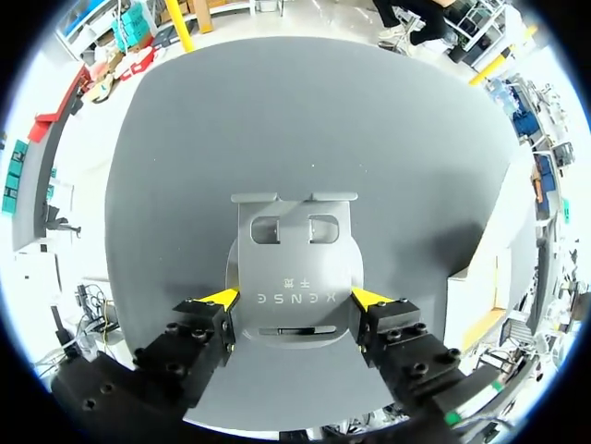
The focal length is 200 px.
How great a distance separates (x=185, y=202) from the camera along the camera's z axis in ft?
0.666

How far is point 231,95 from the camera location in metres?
0.224

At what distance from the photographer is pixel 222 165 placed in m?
0.212

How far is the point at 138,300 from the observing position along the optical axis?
0.591 feet

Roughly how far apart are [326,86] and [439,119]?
8.69 inches

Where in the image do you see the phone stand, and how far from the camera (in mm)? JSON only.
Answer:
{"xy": [294, 232], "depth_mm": 97}

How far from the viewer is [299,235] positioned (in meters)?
0.097

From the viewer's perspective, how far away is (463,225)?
0.234m

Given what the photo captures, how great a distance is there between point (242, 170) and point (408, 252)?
9.00 inches

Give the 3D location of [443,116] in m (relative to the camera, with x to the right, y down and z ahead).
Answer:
(0.284, -0.196, 0.260)

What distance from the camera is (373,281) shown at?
0.211 metres

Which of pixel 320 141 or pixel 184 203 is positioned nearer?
pixel 184 203

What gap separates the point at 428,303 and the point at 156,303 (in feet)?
1.219

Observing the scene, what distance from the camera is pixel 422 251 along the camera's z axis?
0.222m

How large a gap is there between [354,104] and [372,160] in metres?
0.092

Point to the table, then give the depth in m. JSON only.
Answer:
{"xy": [278, 121], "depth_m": 0.225}

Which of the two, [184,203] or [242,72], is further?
[242,72]

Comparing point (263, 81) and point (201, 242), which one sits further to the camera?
point (263, 81)

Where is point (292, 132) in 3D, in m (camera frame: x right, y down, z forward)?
(-0.006, -0.104, 0.224)
